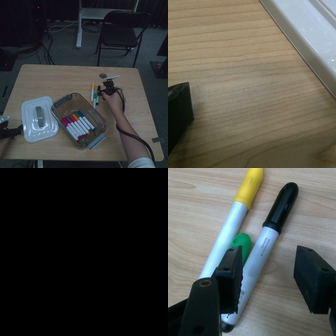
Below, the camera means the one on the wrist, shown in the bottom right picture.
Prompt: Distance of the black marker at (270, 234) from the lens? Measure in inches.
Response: ~4.8 in

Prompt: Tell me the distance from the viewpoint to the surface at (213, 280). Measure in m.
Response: ~0.072 m

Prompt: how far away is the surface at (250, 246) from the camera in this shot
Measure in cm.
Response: ~13.9 cm

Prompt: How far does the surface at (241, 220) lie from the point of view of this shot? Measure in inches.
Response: ~5.4 in

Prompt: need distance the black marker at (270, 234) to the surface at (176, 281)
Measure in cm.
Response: ~10.2 cm

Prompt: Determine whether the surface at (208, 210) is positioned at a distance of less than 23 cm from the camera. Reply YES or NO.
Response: YES

